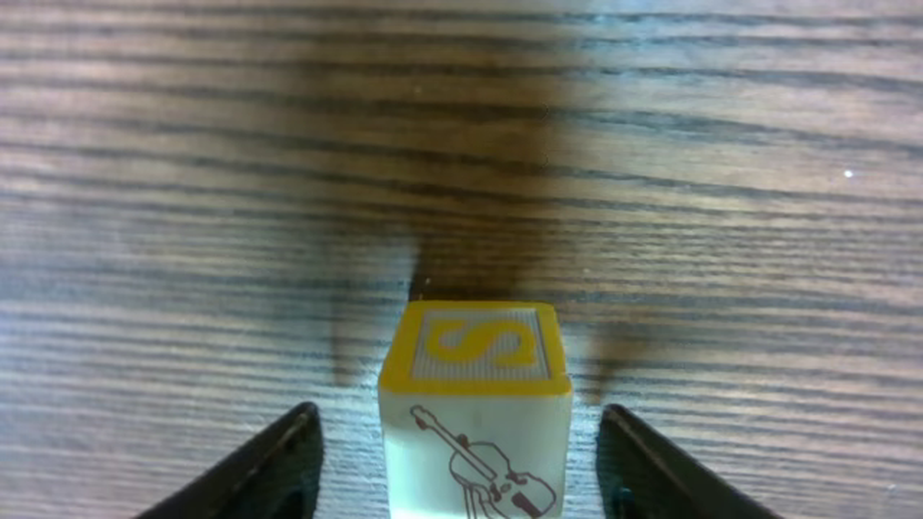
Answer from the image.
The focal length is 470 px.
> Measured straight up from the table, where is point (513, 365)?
0.02 m
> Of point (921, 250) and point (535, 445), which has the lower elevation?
point (921, 250)
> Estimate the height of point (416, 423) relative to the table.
0.03 m
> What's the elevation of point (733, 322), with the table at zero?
0.00 m
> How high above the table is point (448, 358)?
0.02 m
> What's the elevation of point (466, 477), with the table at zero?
0.03 m
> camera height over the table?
0.09 m
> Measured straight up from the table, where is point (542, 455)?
0.03 m
